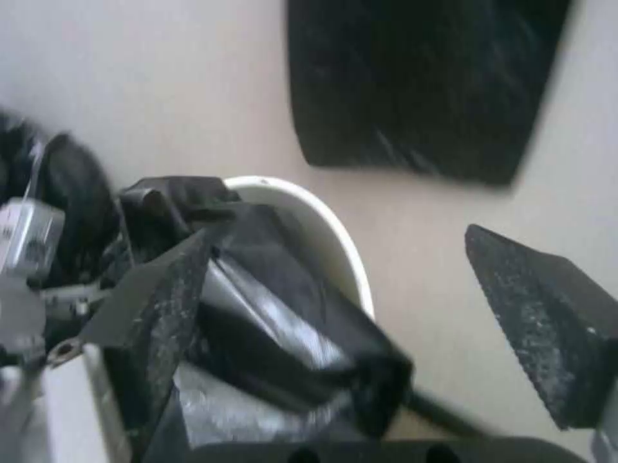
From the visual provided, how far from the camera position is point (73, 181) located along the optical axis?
0.590 metres

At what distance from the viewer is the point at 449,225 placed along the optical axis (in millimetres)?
444

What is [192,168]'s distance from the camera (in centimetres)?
58.1

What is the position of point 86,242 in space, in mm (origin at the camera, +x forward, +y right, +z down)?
(634, -455, 17)

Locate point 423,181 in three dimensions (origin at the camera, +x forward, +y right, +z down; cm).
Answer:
(43.5, 15.8, -5.2)

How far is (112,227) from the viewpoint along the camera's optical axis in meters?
0.680

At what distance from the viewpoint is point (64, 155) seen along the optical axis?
1.917 feet

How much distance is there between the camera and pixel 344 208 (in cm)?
50.7

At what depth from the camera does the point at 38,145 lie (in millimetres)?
590

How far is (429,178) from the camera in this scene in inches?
16.89

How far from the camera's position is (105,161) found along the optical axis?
67.9 cm

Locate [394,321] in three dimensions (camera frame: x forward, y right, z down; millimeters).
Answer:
(564, 153, 122)
